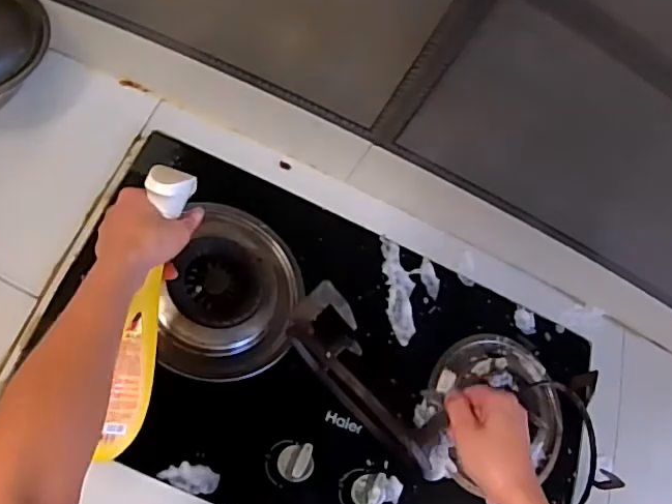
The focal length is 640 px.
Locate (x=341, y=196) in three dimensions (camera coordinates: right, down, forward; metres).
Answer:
(0.008, -0.073, 0.843)

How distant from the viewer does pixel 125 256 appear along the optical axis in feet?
1.401

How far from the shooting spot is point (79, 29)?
2.597 feet

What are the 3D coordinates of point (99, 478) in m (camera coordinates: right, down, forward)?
(-0.232, 0.235, 0.586)

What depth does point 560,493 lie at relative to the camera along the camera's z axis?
0.767 m

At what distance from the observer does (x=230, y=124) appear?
84.9 centimetres

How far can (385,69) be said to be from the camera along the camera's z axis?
0.706 m

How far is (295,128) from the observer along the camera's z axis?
87.2 centimetres

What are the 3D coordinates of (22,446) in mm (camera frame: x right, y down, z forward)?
(-153, 100, 279)

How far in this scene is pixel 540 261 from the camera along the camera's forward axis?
3.108 feet

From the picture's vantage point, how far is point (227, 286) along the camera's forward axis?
27.55 inches

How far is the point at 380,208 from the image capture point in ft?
2.835

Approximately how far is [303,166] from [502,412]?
0.479 meters
